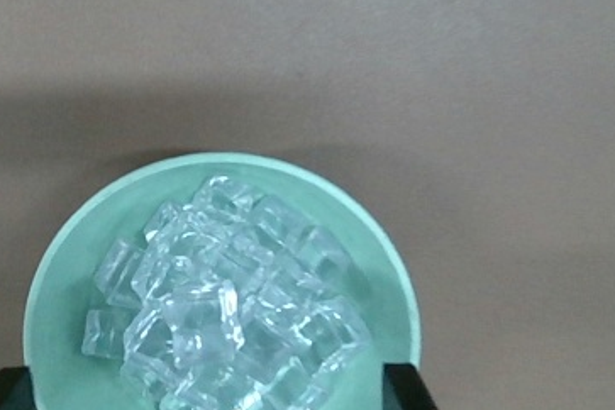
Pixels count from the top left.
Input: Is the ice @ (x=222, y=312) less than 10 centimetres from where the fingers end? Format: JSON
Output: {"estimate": true}
